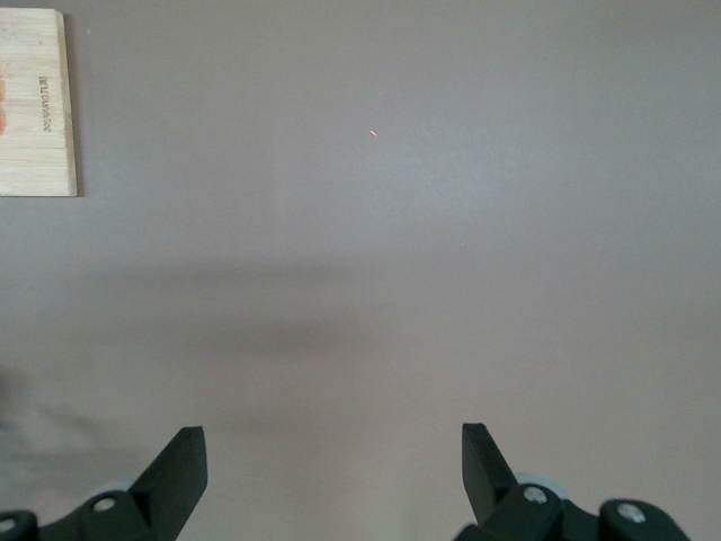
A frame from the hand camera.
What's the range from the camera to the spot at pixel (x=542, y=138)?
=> Approximately 592 millimetres.
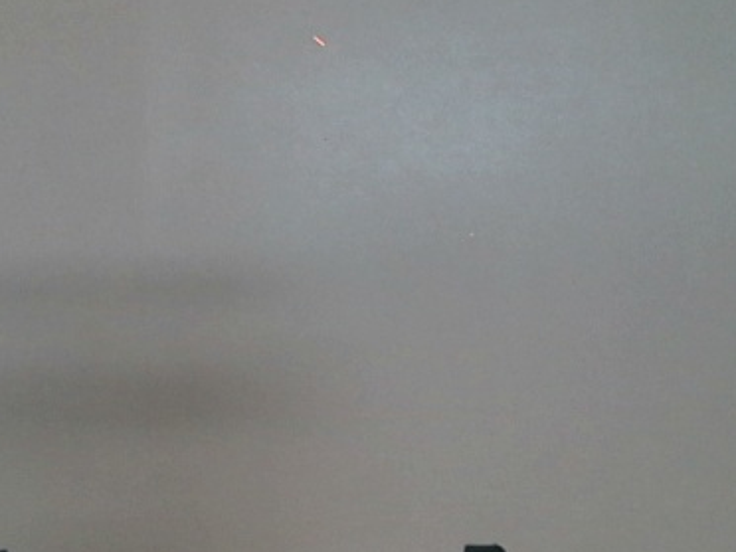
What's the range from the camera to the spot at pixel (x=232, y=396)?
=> Approximately 626 millimetres.
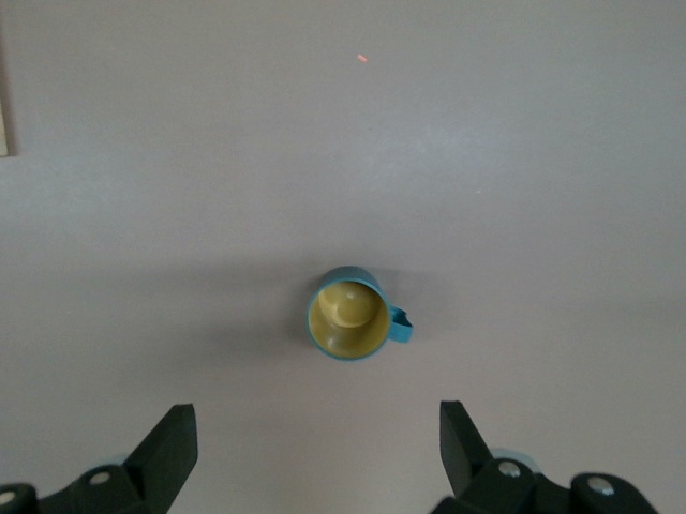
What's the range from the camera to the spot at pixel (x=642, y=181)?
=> Approximately 452 millimetres.
